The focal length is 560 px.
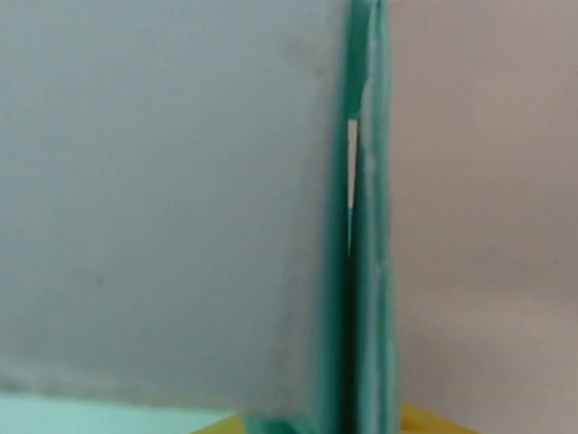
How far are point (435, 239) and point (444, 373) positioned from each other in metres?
0.051

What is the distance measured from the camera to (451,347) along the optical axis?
0.204 metres

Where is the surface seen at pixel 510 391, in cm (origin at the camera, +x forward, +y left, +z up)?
(19.6, -8.0, -6.3)

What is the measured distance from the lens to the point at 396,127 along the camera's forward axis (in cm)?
23.0

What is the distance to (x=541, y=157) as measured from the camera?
21.6 centimetres

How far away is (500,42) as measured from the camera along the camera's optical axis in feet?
0.760

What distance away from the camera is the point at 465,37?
0.235 metres

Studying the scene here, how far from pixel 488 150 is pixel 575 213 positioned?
0.041 meters

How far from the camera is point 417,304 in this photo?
0.210 m

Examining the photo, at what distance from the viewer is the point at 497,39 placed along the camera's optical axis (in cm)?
23.2

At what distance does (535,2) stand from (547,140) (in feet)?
0.210

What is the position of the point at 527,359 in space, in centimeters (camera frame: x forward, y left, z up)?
(19.8, -8.7, -5.2)

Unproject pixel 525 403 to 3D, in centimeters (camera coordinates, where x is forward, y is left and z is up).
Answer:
(19.4, -8.5, -6.7)

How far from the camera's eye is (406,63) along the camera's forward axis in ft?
0.778

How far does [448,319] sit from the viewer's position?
207 mm
